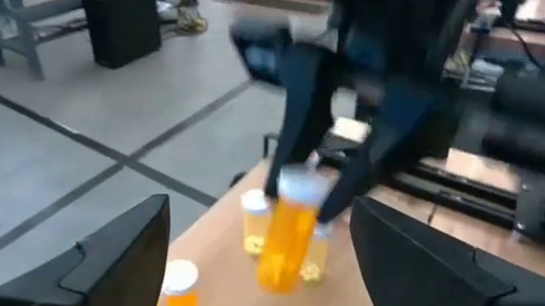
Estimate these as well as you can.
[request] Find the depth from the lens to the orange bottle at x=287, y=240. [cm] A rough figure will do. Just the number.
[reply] 19
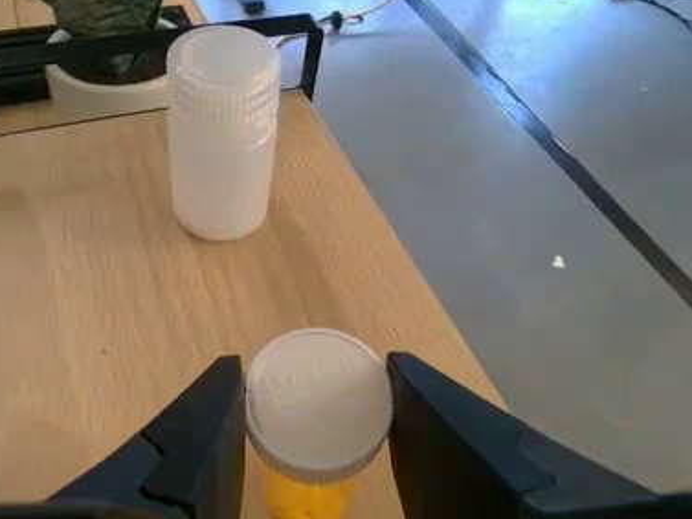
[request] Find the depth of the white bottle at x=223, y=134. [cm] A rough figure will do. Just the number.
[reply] 17
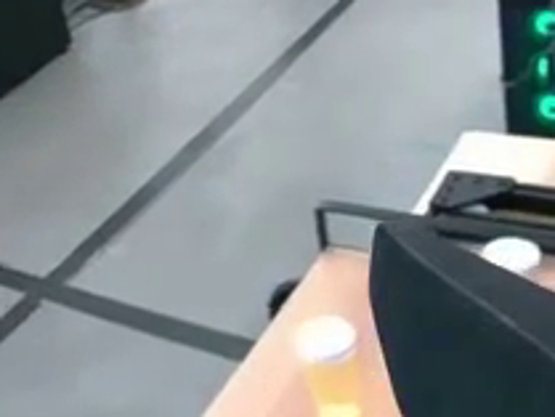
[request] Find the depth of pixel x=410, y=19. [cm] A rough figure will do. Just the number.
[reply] 341
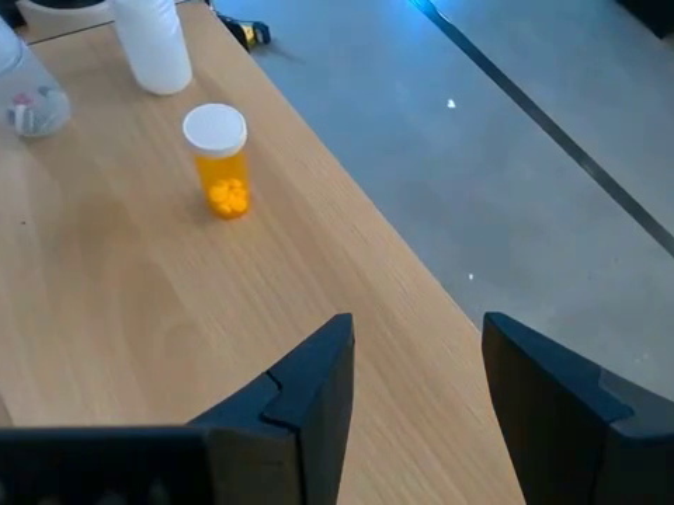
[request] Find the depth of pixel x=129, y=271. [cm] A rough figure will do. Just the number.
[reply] 23
